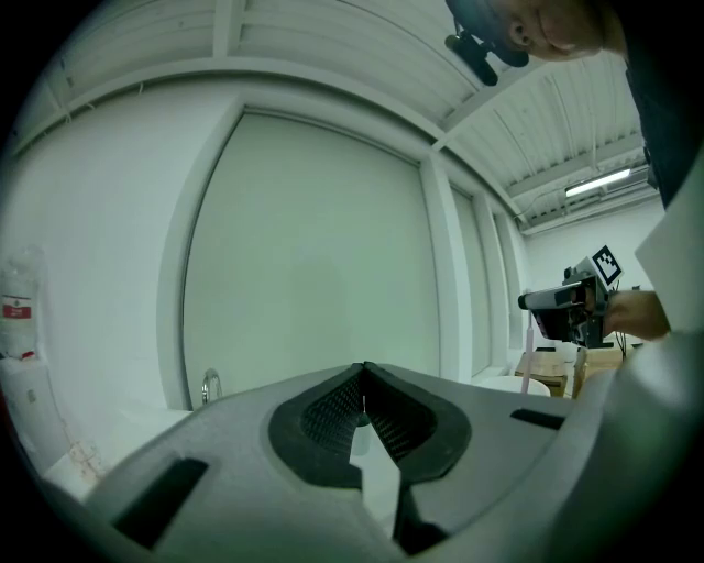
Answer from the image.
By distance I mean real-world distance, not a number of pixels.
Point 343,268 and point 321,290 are 0.172 m apart.
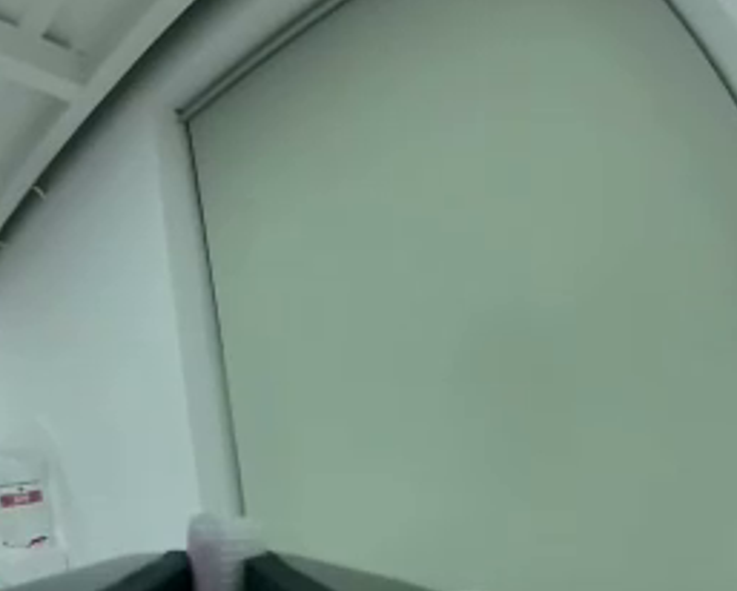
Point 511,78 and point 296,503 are 1.280 m apart.
